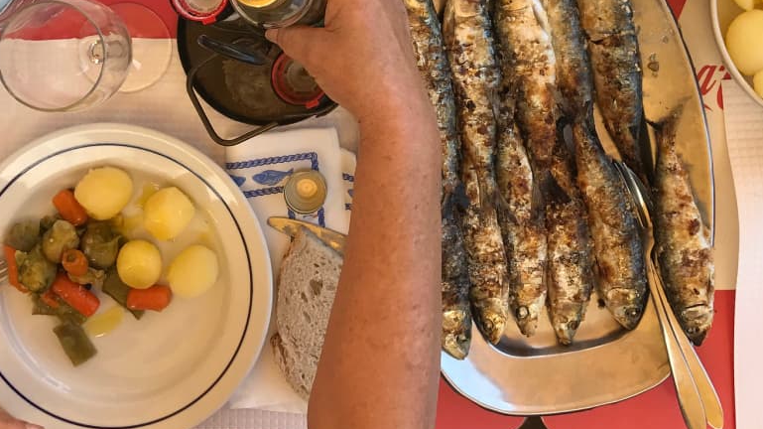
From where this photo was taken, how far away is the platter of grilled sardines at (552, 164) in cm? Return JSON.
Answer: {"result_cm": 61.6}
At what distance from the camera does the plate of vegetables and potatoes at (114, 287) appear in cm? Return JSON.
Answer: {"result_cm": 61.1}
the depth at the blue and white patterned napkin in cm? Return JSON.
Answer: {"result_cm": 62.5}
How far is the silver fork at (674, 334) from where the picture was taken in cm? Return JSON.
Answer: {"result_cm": 61.0}
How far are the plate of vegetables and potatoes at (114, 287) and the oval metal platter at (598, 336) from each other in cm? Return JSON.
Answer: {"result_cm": 38.0}
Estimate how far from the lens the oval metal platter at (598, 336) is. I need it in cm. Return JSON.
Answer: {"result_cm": 63.2}
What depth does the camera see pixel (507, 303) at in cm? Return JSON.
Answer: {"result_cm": 62.0}
